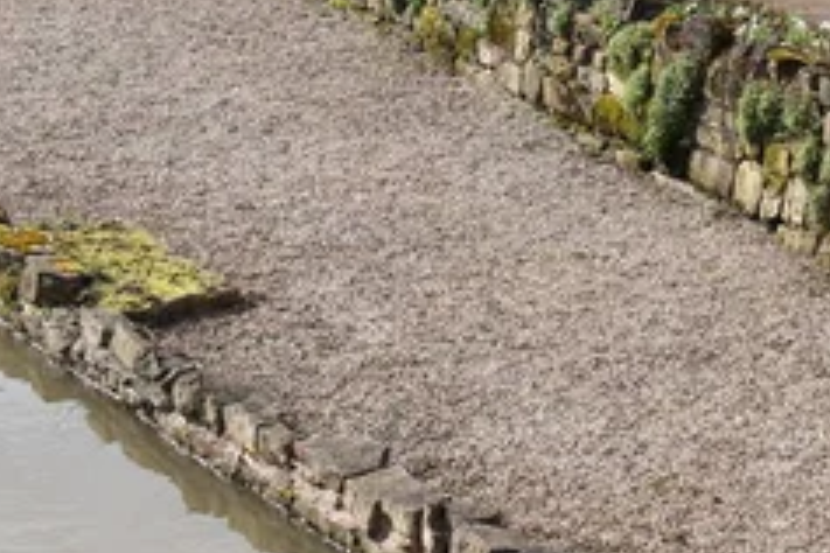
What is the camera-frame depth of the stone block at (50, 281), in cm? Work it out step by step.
Opposite edges: (18, 280), (92, 280)
True size parallel to the image plane ~ 34.1 cm
Apparent size = 92 - 18 = 74 px
Focal length ~ 2650 px
Distance from the camera = focal length * true size / apparent size = 2650 * 34.1 / 74 = 1221.1 cm
